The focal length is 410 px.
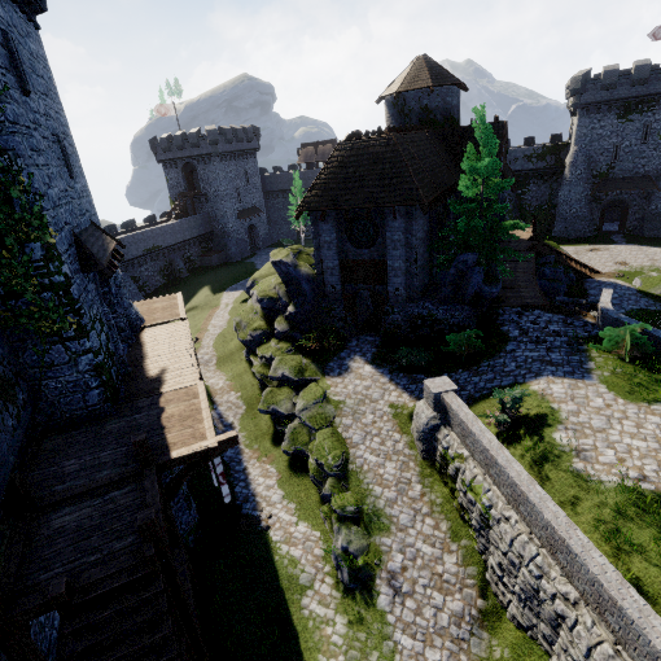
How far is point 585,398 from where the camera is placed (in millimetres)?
14803

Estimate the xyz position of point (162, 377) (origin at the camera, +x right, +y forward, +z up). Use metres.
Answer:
(-6.68, 16.02, -1.87)

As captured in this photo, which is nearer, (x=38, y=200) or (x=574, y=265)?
(x=38, y=200)

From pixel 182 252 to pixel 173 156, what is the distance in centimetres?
1362

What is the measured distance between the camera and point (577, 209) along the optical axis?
4984 cm

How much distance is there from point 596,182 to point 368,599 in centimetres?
5262

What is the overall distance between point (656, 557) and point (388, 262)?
16.2 metres

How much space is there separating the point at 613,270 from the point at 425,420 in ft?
105

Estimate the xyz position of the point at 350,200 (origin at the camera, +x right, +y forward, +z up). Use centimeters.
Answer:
(97, 2190, 680)

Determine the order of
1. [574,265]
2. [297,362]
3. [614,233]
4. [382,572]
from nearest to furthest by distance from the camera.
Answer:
1. [382,572]
2. [297,362]
3. [574,265]
4. [614,233]

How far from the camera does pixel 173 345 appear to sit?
18862 millimetres

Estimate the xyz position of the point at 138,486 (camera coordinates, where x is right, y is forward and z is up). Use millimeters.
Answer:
(-5051, 10492, -4073)

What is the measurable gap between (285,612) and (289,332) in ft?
47.9

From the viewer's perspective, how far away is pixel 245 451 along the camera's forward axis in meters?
20.5

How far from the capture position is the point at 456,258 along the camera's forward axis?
21.9 meters

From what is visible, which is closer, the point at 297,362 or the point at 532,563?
the point at 532,563

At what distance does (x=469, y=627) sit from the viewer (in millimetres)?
12163

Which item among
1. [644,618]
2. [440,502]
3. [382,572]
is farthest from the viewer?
[440,502]

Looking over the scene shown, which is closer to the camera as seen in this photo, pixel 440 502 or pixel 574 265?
pixel 440 502

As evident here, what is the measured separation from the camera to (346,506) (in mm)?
15383

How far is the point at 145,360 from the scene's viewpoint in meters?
17.6

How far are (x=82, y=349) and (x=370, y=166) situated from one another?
635 inches

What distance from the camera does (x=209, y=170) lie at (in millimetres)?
55571
